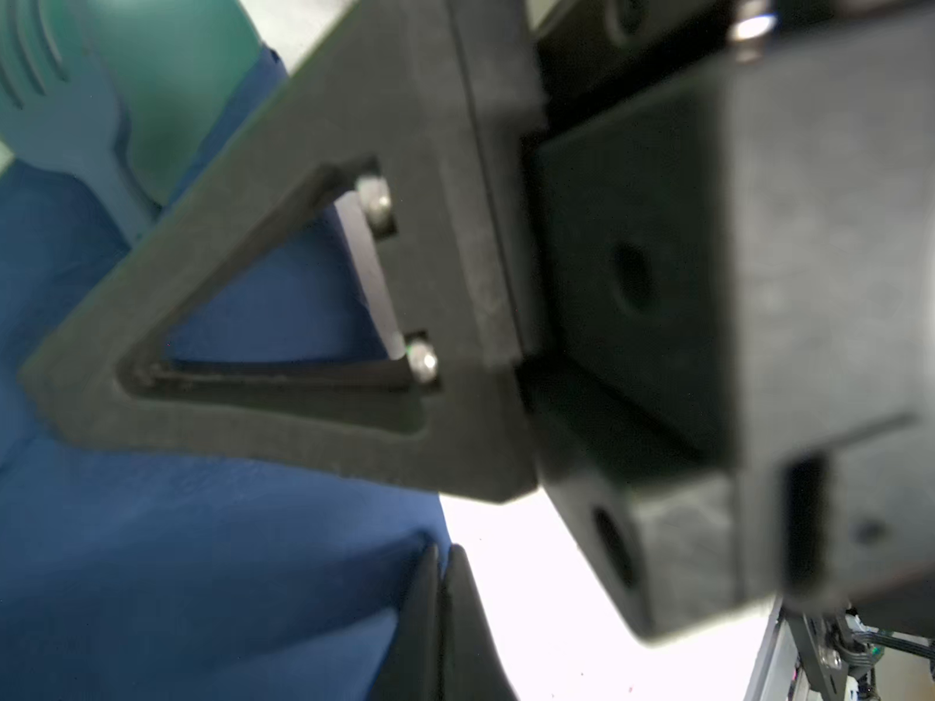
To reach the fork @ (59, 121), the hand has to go left.
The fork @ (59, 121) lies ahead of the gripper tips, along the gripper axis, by 3 centimetres.
